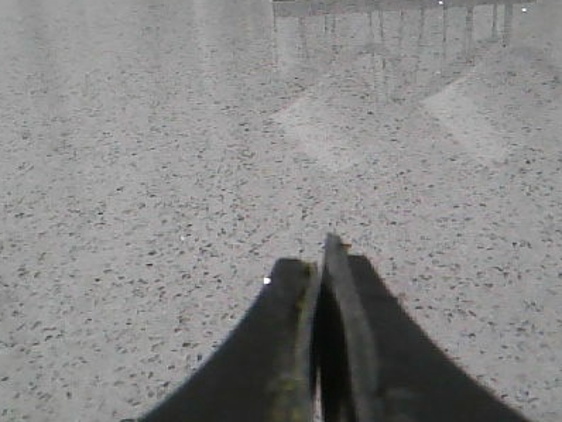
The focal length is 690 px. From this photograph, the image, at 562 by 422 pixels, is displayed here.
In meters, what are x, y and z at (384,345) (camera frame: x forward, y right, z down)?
(0.087, 0.013, 0.016)

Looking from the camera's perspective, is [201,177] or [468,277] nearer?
[468,277]

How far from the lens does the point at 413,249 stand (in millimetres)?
254

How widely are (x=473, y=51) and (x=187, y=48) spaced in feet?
0.63

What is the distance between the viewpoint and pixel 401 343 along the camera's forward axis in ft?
0.29

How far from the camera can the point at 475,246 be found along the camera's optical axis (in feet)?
0.83

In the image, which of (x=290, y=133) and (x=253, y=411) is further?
(x=290, y=133)

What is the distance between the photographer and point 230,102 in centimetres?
38.3

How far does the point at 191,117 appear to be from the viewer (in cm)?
36.9

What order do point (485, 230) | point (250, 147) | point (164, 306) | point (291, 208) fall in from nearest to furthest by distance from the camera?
1. point (164, 306)
2. point (485, 230)
3. point (291, 208)
4. point (250, 147)

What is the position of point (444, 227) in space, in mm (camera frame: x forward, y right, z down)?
(263, 62, 7)

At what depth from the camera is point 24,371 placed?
216 millimetres

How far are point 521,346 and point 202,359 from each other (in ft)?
0.31

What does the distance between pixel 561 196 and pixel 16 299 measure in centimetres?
20.8

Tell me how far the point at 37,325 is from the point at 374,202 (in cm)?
13.3

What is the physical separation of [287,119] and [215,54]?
4.75 inches

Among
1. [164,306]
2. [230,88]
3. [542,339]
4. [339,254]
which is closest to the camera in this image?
[339,254]

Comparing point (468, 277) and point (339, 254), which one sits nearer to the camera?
point (339, 254)

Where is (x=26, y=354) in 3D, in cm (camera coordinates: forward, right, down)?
(22.3, -7.7, 4.3)

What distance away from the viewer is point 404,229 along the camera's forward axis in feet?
0.87

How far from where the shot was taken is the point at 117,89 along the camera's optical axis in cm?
41.1

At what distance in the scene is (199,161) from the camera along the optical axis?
324 millimetres

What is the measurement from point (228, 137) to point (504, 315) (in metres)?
0.17
